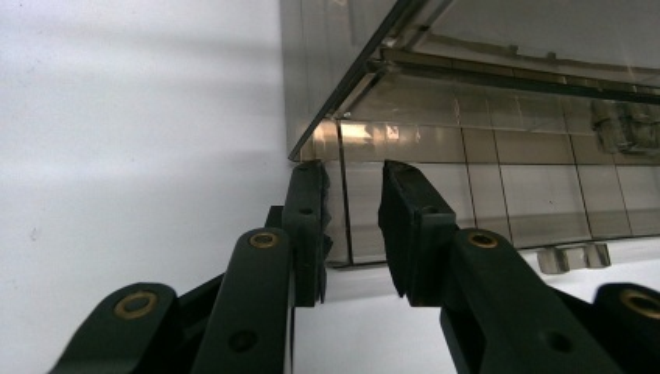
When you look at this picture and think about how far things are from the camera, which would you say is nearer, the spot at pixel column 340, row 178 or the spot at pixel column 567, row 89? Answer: The spot at pixel column 567, row 89
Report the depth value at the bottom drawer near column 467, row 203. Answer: 155mm
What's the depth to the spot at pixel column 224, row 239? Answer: 119mm
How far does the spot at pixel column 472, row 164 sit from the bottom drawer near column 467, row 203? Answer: 19mm
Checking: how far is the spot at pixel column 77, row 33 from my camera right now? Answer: 116mm
